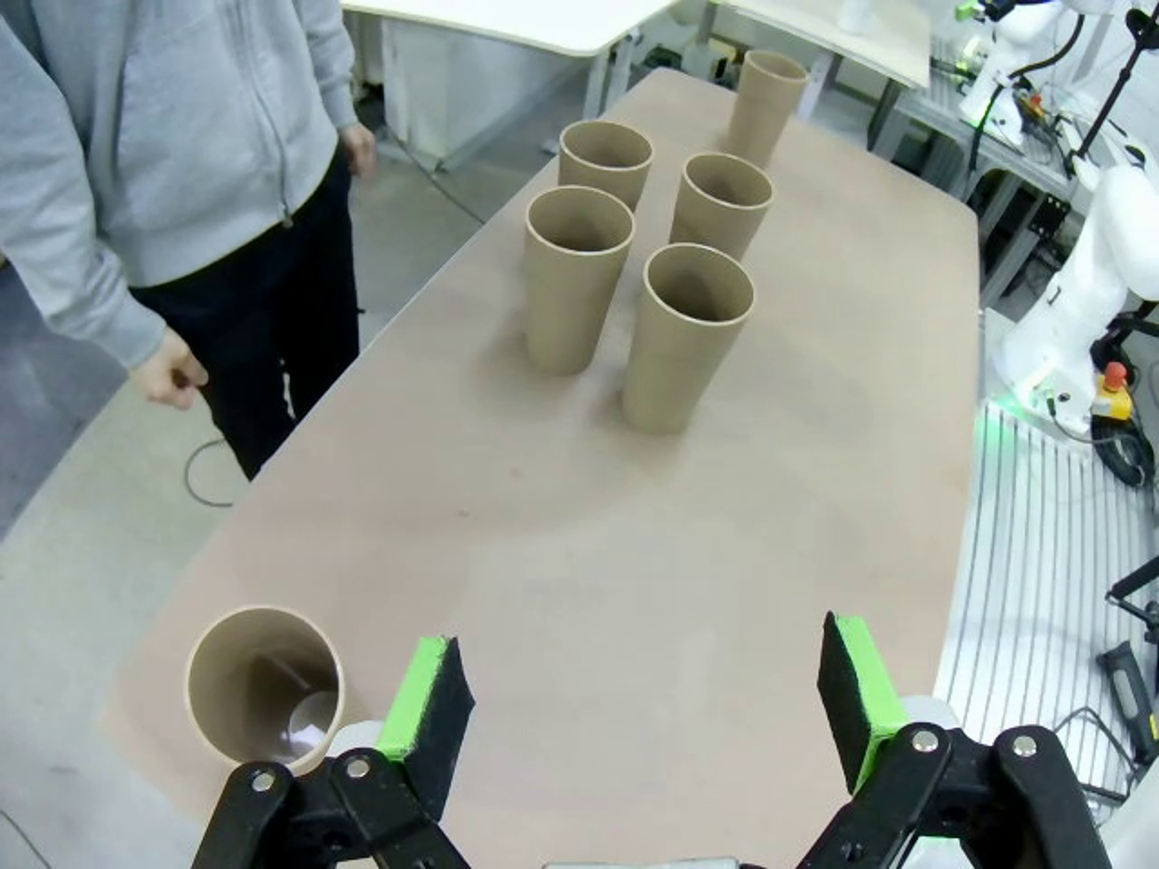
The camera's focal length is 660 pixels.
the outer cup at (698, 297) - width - 7.5cm
